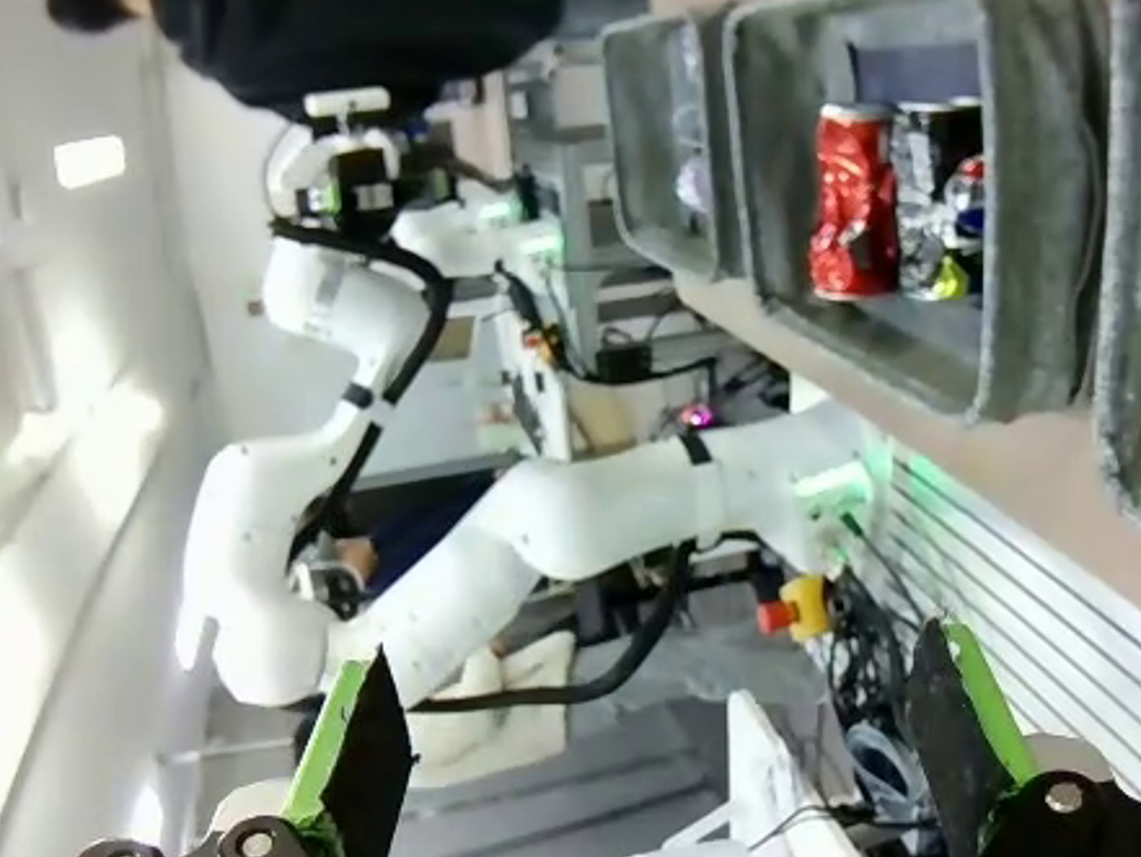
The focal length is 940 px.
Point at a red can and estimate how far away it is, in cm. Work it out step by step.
Position in the image: (857, 244)
Edge pixels: (853, 107), (853, 299)
Span in pixels = 299 - 107 = 192 px
Physical span ~ 12.4 cm
Depth = focal length * physical span / span in pixels = 940 * 12.4 / 192 = 60.7 cm
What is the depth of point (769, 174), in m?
0.66
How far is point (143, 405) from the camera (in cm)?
391.1
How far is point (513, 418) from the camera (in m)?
3.33
